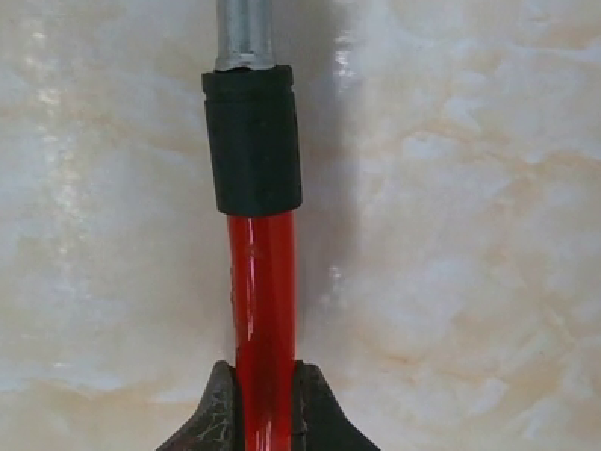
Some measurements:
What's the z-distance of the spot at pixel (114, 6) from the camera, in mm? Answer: It's 126 millimeters away.
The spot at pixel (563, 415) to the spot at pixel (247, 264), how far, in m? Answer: approx 0.106 meters
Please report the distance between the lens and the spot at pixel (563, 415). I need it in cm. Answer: I'd estimate 17.6 centimeters.
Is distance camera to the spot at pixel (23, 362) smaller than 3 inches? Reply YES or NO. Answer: NO.
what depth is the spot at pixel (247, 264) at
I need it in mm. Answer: Around 127 millimeters.
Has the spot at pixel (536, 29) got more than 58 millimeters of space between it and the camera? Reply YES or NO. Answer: YES.
